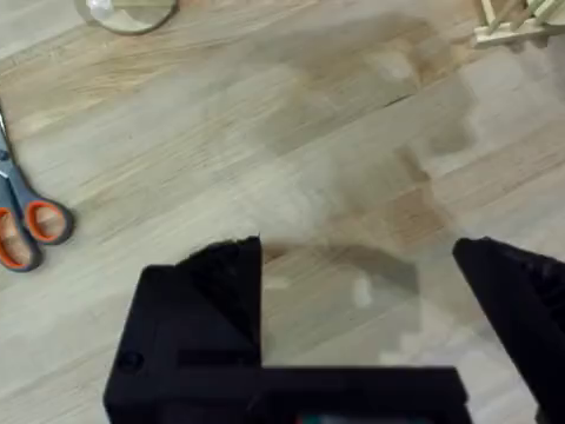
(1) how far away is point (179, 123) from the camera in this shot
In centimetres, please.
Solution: 44.1 cm.
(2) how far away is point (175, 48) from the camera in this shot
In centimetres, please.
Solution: 45.6 cm.
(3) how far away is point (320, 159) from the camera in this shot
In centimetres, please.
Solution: 43.9 cm.
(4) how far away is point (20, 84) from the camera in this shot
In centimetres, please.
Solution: 44.2 cm.
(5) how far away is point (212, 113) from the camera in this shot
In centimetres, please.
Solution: 44.4 cm.
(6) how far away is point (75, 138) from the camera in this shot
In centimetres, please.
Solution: 43.3 cm.
